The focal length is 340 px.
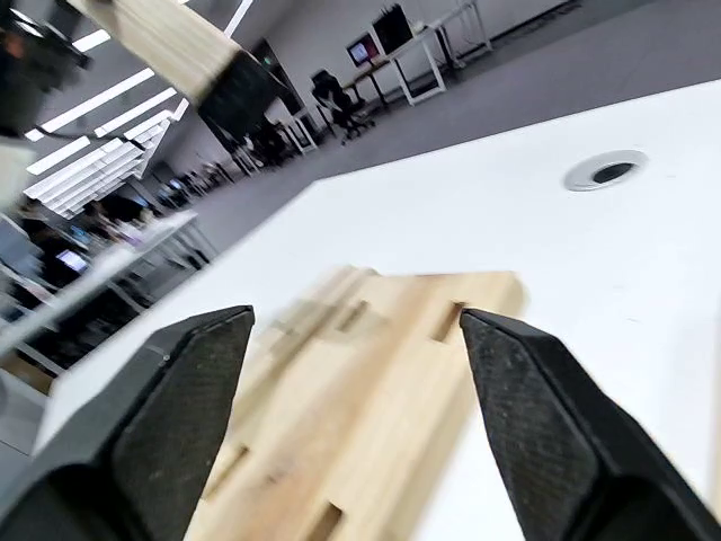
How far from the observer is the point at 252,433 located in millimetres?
230

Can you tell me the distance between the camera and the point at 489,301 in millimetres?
212

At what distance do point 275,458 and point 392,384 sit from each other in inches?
3.26

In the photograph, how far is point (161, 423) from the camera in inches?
2.38

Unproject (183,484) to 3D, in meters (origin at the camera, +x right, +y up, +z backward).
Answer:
(-0.035, -0.038, -0.067)

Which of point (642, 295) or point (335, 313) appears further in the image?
point (335, 313)

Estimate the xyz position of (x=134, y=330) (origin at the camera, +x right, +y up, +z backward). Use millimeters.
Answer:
(-430, -75, -659)

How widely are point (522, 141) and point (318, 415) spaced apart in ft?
1.29

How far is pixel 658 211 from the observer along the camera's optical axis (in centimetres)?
22.5

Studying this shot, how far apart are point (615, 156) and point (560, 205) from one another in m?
0.07

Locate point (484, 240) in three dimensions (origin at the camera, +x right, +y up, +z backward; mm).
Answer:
(110, 44, -299)

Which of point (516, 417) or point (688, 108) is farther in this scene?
point (688, 108)

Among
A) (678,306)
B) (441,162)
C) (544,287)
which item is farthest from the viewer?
(441,162)

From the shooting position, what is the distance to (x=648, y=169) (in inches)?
10.21

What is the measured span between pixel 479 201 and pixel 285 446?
0.29 metres

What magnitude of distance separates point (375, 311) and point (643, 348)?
16.1 cm

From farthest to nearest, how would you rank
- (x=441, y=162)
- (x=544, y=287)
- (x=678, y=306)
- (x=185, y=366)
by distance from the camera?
(x=441, y=162), (x=544, y=287), (x=678, y=306), (x=185, y=366)

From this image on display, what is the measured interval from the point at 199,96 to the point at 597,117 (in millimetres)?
384

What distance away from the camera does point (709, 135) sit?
0.25 metres

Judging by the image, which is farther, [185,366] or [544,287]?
[544,287]

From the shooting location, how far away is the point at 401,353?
21.7 cm

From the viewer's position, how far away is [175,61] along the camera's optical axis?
20.3cm

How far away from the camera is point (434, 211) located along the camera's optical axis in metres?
0.40
